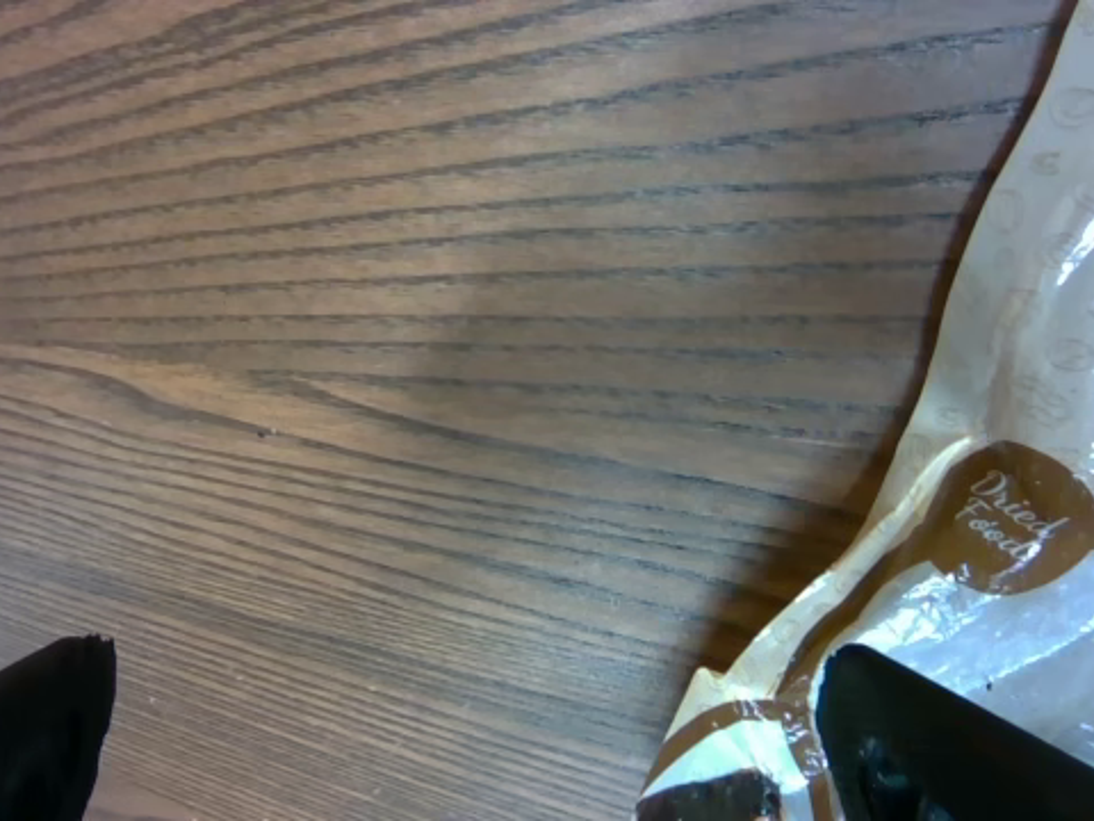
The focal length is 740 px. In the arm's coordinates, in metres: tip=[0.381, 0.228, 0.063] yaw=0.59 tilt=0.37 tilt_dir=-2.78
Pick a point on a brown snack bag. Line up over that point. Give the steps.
Brown snack bag: pixel (1015, 580)
Going straight down, the gripper lands at: (588, 469)
Gap right in the image ~ 0.070 m
Gap up in the image ~ 0.005 m, after correcting for the viewing angle (in raw pixels, the point is below the landing spot)
Image right, in the arm's axes = (cos(yaw), sin(yaw)) = (cos(0.59), sin(0.59)) = (0.831, 0.556)
Image up, in the arm's axes = (-sin(yaw), cos(yaw)) = (-0.556, 0.831)
Move = gap right * image right + gap up * image up = 0.070 * (0.831, 0.556) + 0.005 * (-0.556, 0.831) = (0.055, 0.043) m
New position = tip + move = (0.381, 0.228) + (0.055, 0.043) = (0.436, 0.271) m
Distance to move = sqrt(0.055**2 + 0.043**2) = 0.070 m
Lined up to begin with (within 0.02 m)? 0.070 >= 0.02, so no
